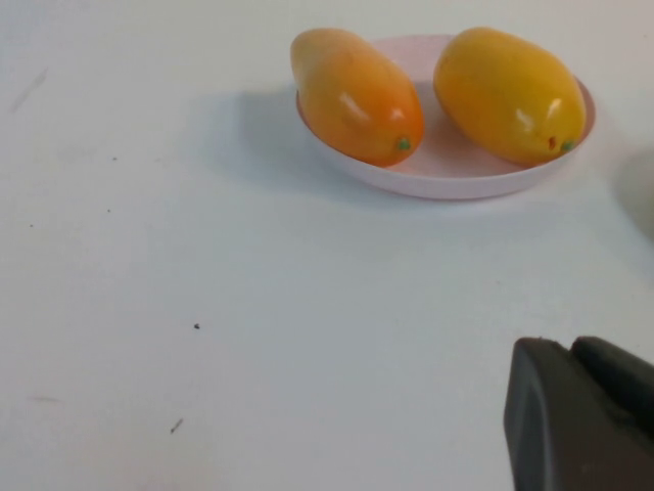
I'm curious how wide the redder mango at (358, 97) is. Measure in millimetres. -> 61 mm
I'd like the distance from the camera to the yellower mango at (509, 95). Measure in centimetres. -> 33.8 cm
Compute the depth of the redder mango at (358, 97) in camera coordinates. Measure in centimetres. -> 33.0 cm
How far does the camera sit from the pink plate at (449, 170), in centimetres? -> 36.7 cm
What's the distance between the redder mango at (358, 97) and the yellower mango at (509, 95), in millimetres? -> 83 mm
